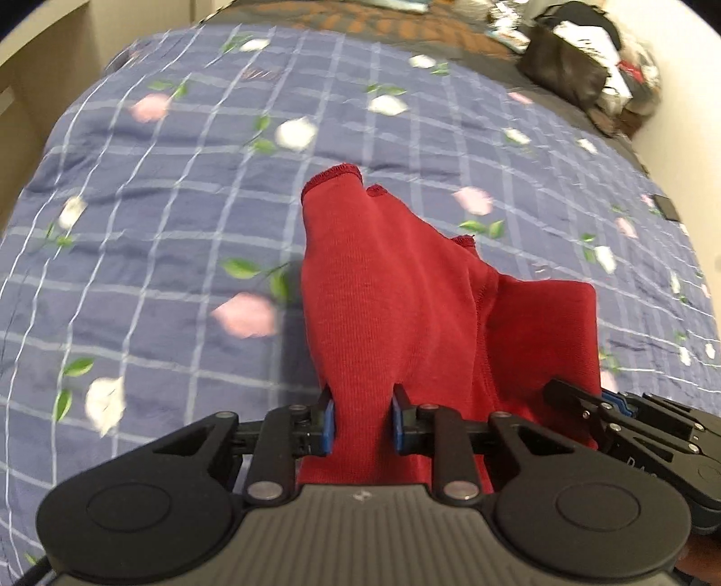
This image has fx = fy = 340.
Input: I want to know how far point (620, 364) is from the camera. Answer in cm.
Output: The z-distance from the camera to point (620, 364) is 36.0 centimetres.
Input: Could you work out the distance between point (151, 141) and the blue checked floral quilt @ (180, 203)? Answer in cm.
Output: The real-world distance between point (151, 141) and the blue checked floral quilt @ (180, 203) is approximately 12.4 centimetres.
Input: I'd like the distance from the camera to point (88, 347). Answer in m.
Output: Point (88, 347) is at a depth of 0.227 metres.
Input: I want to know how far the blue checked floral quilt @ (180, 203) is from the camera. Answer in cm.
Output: The camera is separated from the blue checked floral quilt @ (180, 203) by 30.6 centimetres.
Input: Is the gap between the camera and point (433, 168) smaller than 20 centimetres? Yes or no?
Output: No
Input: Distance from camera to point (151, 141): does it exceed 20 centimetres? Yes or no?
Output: Yes
